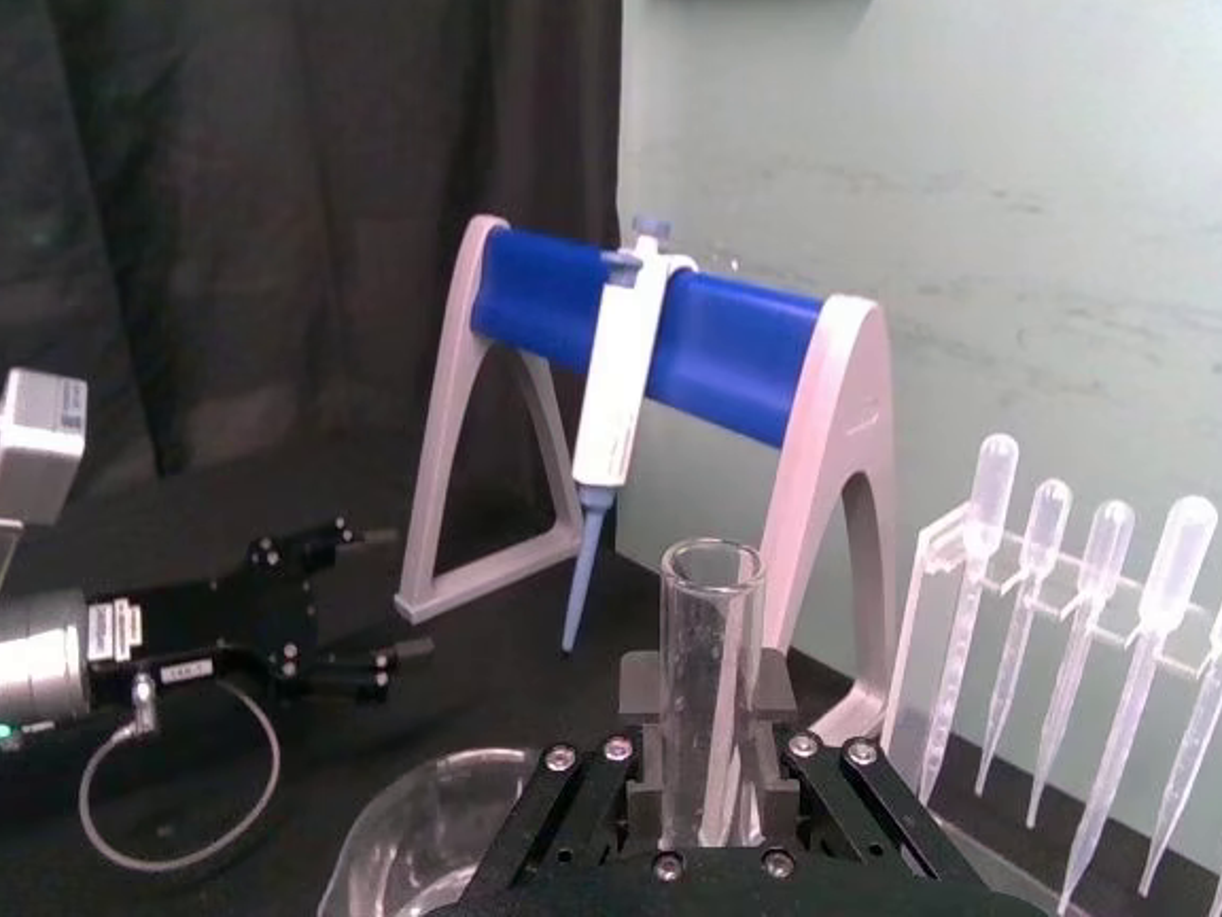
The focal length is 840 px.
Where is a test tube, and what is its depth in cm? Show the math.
Position in the image: (713, 576)
Edges: (660, 694), (752, 694)
Size in the image = 752 - 660 = 92 px
Real size ≈ 1.5 cm
Distance from the camera = focal length · real size / size in the image = 840 · 1.5 / 92 = 13.7 cm
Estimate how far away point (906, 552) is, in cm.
85.2
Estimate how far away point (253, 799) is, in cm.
44.3
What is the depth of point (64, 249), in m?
0.657
